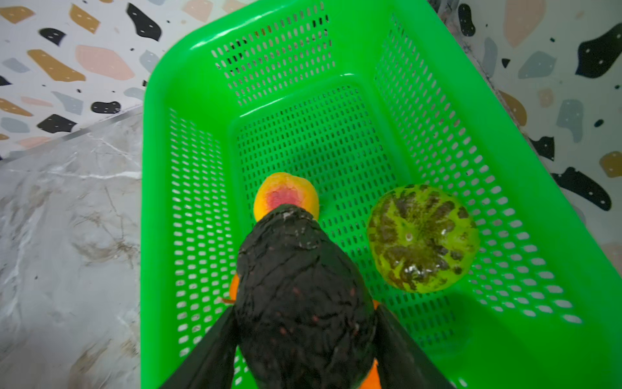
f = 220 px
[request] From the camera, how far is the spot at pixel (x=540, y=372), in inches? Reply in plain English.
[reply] By my estimate, the spot at pixel (x=540, y=372) is 5.2 inches from the camera.
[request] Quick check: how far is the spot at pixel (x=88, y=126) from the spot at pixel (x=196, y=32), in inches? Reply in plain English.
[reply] From the spot at pixel (x=88, y=126) to the spot at pixel (x=196, y=32) it is 13.5 inches.
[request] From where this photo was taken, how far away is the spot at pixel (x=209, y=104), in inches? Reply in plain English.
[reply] The spot at pixel (x=209, y=104) has a depth from the camera of 10.3 inches.
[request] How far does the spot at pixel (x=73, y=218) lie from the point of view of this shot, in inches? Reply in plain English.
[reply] The camera is separated from the spot at pixel (x=73, y=218) by 12.5 inches.
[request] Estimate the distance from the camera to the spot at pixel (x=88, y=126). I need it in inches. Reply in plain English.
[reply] The image puts the spot at pixel (x=88, y=126) at a depth of 15.9 inches.
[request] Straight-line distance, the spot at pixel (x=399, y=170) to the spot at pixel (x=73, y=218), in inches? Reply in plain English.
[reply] The spot at pixel (x=399, y=170) and the spot at pixel (x=73, y=218) sit about 17.8 inches from each other.
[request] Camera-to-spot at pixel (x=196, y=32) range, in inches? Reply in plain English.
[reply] From the viewpoint of this photo, the spot at pixel (x=196, y=32) is 8.8 inches away.
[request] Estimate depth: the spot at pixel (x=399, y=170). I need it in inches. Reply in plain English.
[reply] Measured from the camera, the spot at pixel (x=399, y=170) is 9.2 inches away.
